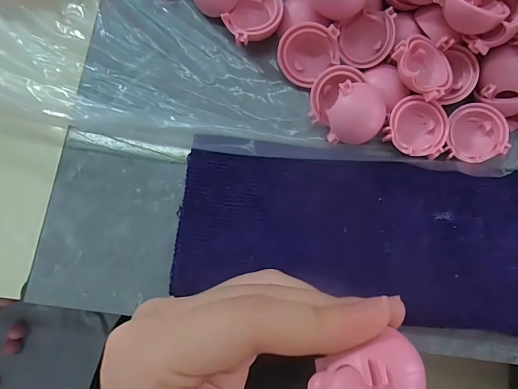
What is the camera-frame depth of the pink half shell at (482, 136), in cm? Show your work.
Edges: (448, 133), (509, 133)
Physical span parallel to the image plane ≈ 3.1 cm
Span in the image = 509 − 448 = 61 px
Focal length ≈ 360 px
Depth = focal length × physical span ÷ span in the image = 360 × 3.1 ÷ 61 = 18.3 cm
